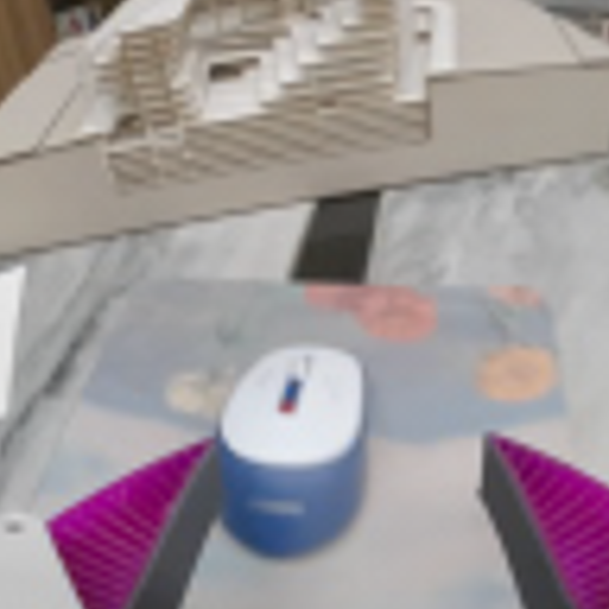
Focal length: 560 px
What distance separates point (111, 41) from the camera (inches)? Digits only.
12.9
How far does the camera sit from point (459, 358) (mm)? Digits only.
286
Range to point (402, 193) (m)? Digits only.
0.403
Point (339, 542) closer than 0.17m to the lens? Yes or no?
No
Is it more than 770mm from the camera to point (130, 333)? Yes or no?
No
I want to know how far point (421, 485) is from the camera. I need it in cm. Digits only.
23.7
